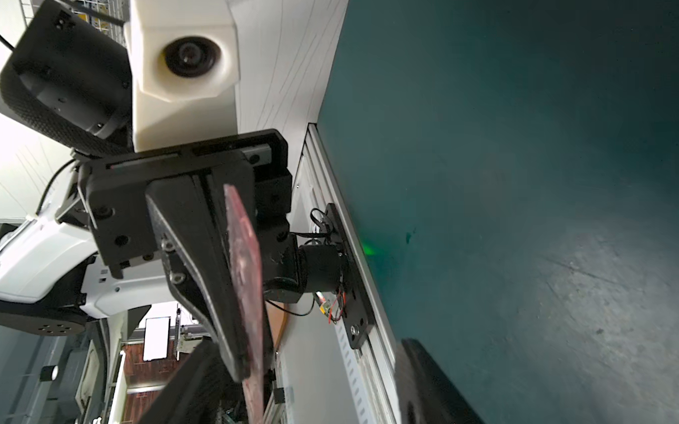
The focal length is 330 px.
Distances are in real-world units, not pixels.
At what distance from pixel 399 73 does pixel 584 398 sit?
0.296 m

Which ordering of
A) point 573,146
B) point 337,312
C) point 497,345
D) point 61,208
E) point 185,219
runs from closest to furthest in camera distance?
point 185,219
point 573,146
point 497,345
point 61,208
point 337,312

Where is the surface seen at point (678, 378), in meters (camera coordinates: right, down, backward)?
(0.147, 0.067, -0.177)

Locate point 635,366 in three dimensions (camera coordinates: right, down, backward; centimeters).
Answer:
(14.0, 6.8, -19.1)

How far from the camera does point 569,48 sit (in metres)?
0.216

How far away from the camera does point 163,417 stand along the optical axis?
66mm

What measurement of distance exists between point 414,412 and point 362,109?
0.403 meters

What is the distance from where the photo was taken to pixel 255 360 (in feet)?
0.338

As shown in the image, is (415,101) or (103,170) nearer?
(103,170)

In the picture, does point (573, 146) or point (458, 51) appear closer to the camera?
point (573, 146)

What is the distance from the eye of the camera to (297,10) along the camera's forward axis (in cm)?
50.5

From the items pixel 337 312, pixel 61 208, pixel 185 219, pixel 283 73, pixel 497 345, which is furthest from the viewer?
pixel 283 73

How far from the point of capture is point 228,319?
0.109 meters

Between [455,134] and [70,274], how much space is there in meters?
0.426

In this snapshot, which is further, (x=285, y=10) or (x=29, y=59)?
(x=285, y=10)

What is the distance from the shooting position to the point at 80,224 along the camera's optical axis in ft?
0.982

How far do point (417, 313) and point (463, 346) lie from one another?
57mm

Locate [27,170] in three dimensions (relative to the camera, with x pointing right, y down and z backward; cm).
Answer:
(-60.4, -7.2, -56.7)

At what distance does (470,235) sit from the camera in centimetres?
28.4

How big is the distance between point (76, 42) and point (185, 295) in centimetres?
14.0

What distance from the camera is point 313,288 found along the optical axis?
0.478 metres

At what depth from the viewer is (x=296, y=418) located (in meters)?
0.660

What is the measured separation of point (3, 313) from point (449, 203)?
462 mm
